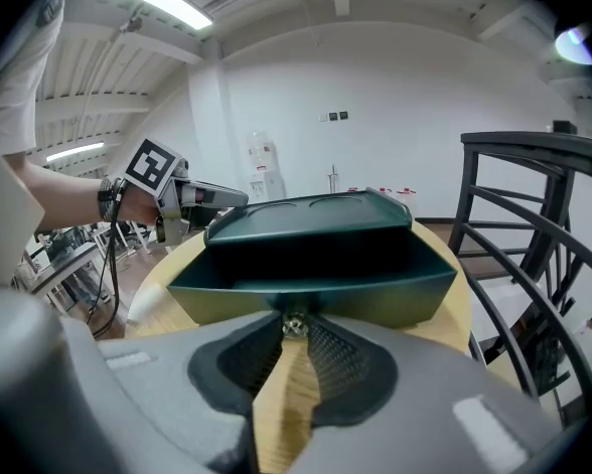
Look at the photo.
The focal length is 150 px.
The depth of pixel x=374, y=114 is 1.3 m.
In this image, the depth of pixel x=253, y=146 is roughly 1.5 m.
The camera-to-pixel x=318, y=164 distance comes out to 1.6 m.
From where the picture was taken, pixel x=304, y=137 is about 1.5 m away.
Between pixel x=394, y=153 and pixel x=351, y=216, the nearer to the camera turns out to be pixel x=351, y=216.
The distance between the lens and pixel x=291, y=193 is 1.9 m.
